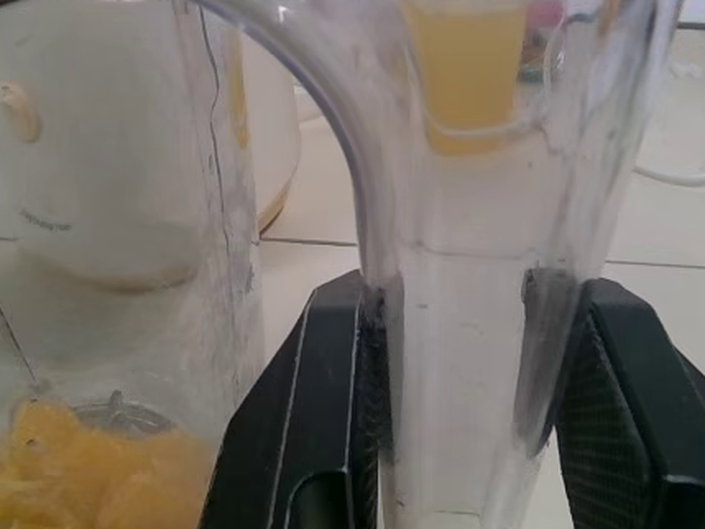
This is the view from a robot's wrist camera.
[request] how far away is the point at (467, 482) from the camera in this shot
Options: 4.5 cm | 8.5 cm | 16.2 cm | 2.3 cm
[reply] 8.5 cm
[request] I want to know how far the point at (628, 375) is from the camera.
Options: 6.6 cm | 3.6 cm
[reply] 6.6 cm
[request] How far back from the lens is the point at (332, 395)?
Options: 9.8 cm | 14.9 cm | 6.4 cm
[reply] 6.4 cm
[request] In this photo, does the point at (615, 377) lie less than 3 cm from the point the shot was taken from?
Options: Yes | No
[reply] No
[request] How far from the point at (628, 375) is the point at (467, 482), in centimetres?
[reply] 2.9 cm.
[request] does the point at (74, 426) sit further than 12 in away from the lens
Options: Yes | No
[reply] No
